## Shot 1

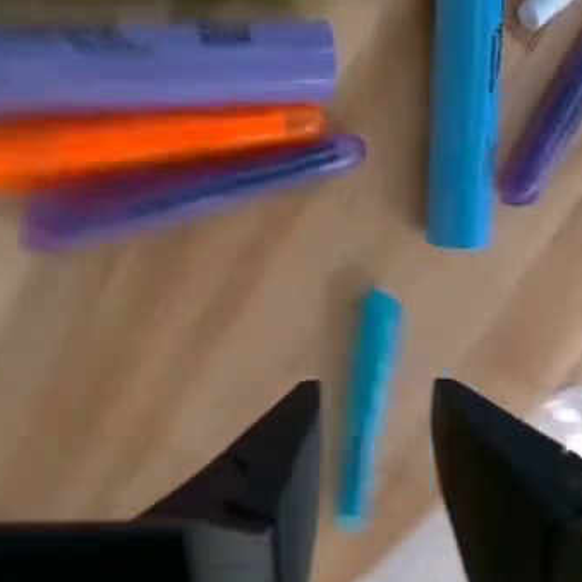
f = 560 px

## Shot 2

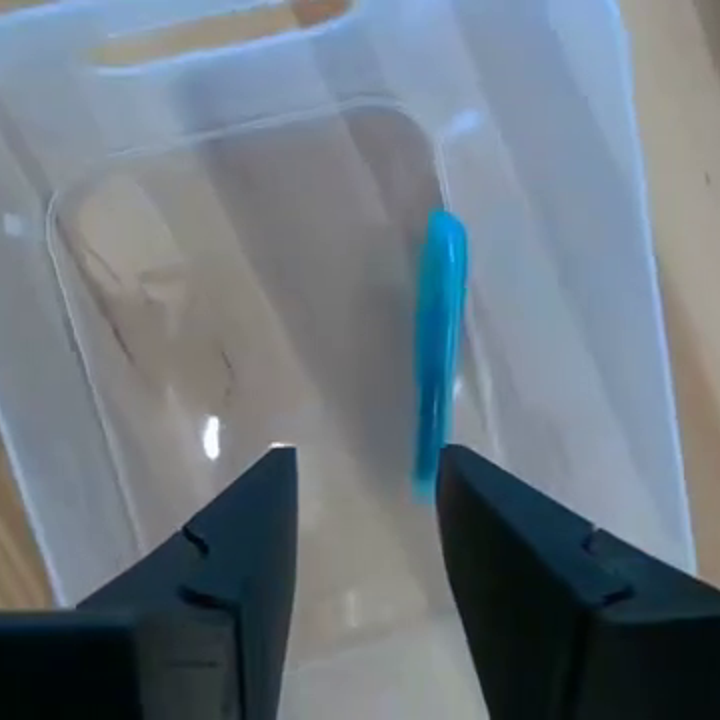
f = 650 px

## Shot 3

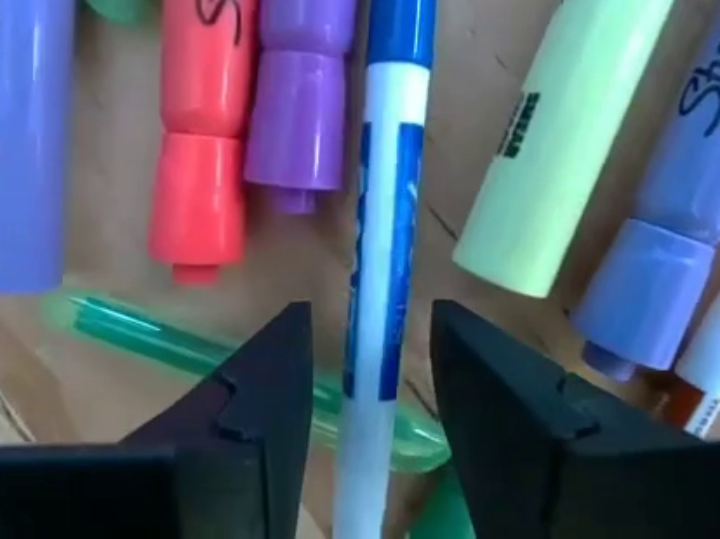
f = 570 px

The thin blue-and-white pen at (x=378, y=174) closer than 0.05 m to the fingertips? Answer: yes
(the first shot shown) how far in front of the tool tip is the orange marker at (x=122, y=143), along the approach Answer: 0.033 m
